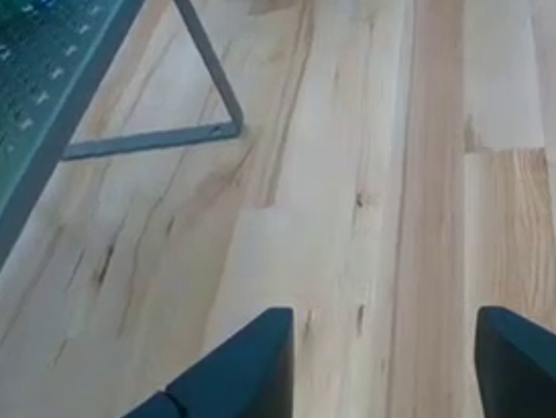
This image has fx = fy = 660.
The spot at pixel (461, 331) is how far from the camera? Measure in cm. 29.4 centimetres
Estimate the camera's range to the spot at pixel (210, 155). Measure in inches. 17.3 inches
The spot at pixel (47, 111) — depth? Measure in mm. 269 millimetres
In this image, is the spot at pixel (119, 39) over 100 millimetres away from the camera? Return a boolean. True
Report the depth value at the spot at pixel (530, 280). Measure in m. 0.300 metres
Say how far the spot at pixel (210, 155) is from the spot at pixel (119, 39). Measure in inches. 5.4 inches
